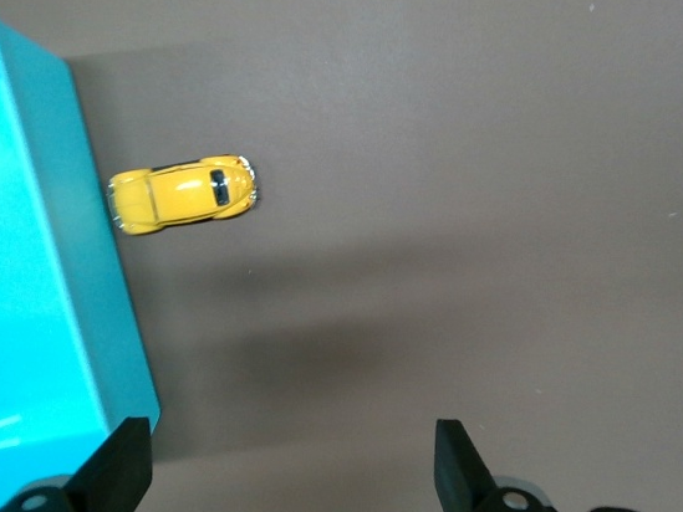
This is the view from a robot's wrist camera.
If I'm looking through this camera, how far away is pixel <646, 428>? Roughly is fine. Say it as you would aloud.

Forty-four centimetres.

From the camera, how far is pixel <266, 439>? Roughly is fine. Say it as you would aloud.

Forty-two centimetres.

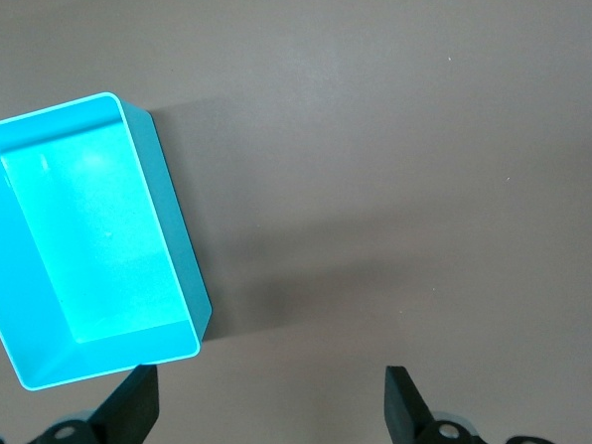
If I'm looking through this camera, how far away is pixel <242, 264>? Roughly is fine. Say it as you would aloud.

Fifty-five centimetres.

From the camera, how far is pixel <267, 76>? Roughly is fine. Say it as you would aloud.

Fifty centimetres.

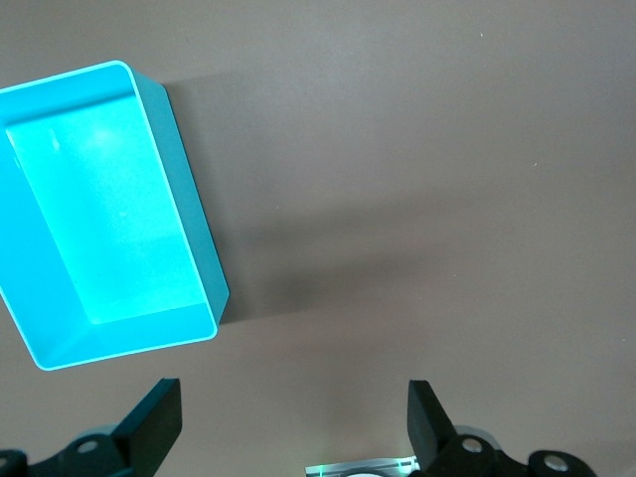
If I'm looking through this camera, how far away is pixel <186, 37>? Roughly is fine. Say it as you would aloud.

Forty-six centimetres.

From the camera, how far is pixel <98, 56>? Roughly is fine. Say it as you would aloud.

Forty-seven centimetres.

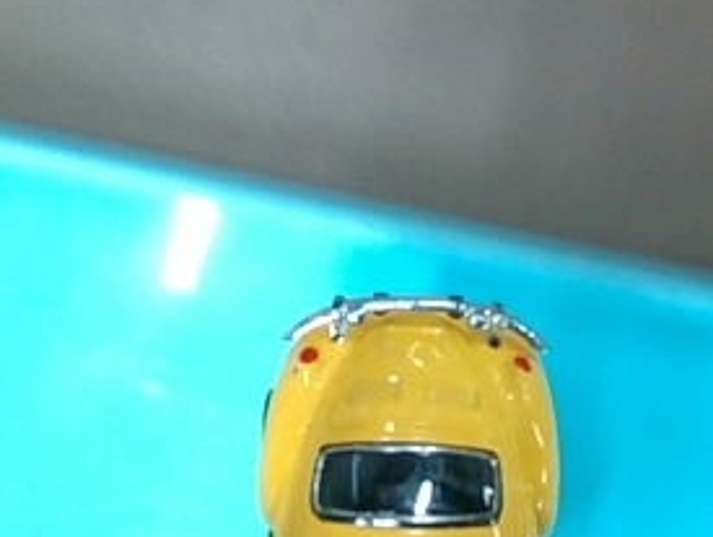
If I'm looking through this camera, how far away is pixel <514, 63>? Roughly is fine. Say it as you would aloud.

Twenty-nine centimetres.

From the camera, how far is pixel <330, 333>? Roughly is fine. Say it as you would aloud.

Seventeen centimetres.

